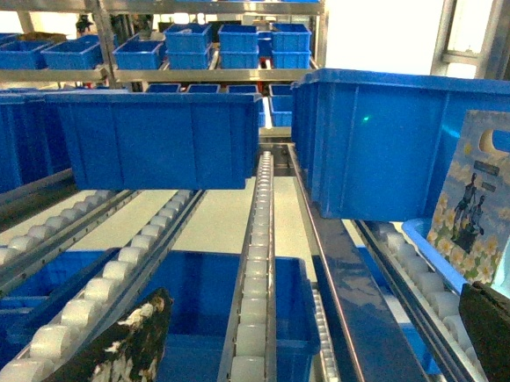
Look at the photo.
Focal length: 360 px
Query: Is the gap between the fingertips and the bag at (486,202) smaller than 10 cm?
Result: No.
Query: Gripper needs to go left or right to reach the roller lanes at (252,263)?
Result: Left.
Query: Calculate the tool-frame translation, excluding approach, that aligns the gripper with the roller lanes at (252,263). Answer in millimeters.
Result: Left: 47 mm and down: 173 mm.
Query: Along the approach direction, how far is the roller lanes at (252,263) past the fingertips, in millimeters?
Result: Around 236 mm.
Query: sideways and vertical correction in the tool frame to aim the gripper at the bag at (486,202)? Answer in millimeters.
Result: Right: 159 mm and down: 69 mm.
